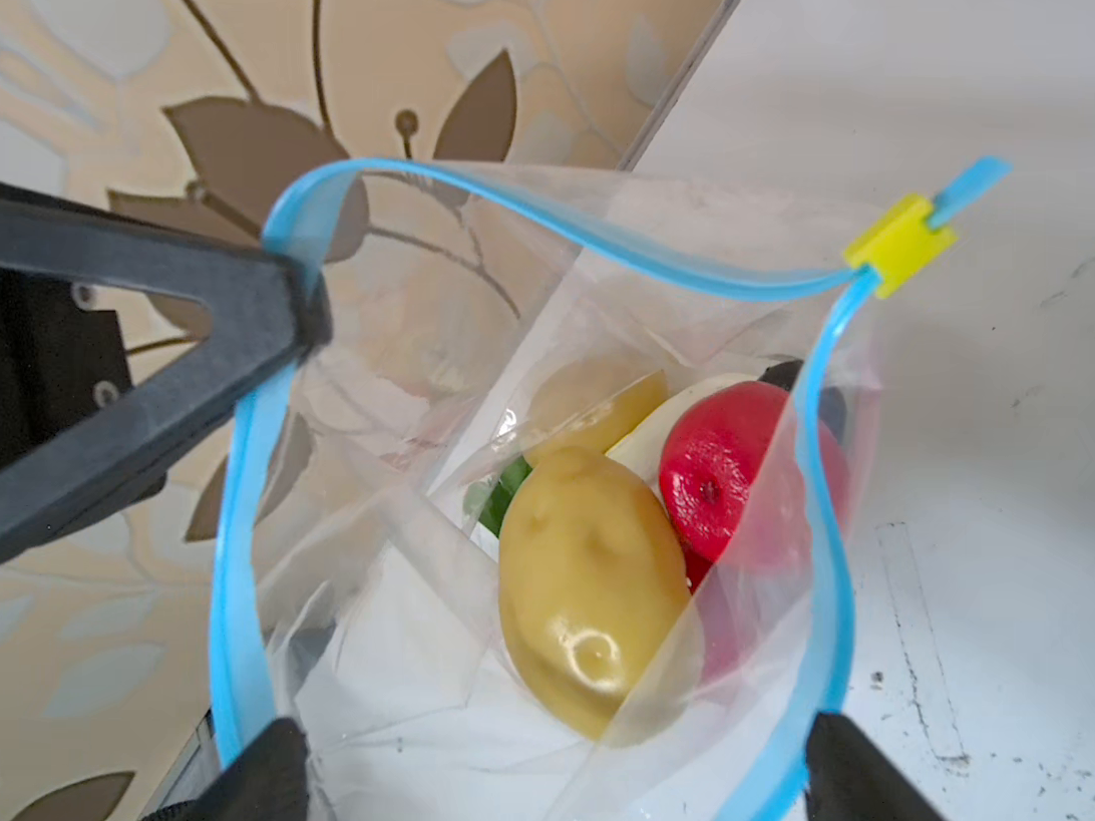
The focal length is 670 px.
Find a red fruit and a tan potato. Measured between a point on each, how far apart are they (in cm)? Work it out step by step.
Red fruit: pixel (726, 464), depth ≈ 22.1 cm
Tan potato: pixel (586, 579), depth ≈ 21.4 cm
Difference across the image ≈ 5.7 cm
Depth difference = 22.1 − 21.4 = 0.7 cm
Distance = √(difference across the image² + depth difference²) = √(5.7² + 0.7²) = 5.7 cm
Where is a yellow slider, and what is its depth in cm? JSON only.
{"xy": [901, 246], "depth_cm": 10.6}
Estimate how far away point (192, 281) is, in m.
0.11
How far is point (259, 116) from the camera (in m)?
0.42
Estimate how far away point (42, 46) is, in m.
0.35
